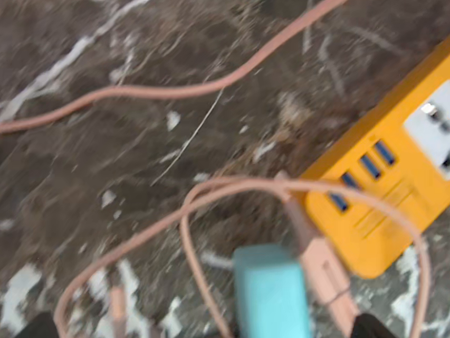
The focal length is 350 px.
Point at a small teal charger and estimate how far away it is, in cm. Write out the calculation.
Position in the image: (274, 315)
Endpoints: (238, 323), (309, 310)
Span in the image = √((309 - 238)² + (323 - 310)²) = 72 px
Actual span ≈ 3.1 cm
Depth = focal length · actual span / span in the image = 350 · 3.1 / 72 = 15.1 cm
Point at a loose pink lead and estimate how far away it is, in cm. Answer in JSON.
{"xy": [184, 233], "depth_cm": 18.5}
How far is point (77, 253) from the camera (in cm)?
18.5
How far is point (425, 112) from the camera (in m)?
0.173
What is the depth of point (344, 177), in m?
0.168
